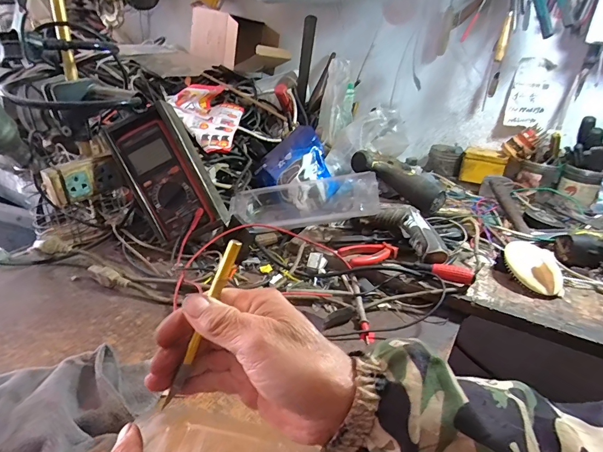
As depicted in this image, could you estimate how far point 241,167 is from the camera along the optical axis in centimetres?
78.7

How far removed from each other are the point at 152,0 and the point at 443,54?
993 millimetres

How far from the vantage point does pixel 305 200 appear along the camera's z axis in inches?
26.72

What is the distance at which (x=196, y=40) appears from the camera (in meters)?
1.114

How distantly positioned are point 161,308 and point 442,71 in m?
0.954

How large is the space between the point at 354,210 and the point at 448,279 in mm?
174

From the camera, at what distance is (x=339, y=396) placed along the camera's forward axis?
8.36 inches

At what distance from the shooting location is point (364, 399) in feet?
0.697

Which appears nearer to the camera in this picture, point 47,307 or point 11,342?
point 11,342

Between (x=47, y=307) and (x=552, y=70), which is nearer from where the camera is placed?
(x=47, y=307)

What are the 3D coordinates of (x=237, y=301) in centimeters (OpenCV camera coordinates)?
(-4.3, 5.2, 25.4)

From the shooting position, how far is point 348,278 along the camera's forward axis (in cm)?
58.1

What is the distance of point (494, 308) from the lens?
1.661ft

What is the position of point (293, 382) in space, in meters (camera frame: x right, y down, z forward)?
(-0.005, 0.089, 0.211)

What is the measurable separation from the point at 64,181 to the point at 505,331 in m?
0.653

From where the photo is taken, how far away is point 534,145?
3.104ft

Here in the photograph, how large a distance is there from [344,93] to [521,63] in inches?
22.78

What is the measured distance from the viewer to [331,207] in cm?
67.6

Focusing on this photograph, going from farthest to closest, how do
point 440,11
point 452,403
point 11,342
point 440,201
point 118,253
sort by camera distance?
point 440,11, point 440,201, point 118,253, point 11,342, point 452,403

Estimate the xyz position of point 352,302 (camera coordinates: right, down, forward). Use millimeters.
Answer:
(74, 110, 535)

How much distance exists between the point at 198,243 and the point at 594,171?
0.893 meters

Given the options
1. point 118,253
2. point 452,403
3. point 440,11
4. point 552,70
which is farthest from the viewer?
point 552,70

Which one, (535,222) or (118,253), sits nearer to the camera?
(118,253)
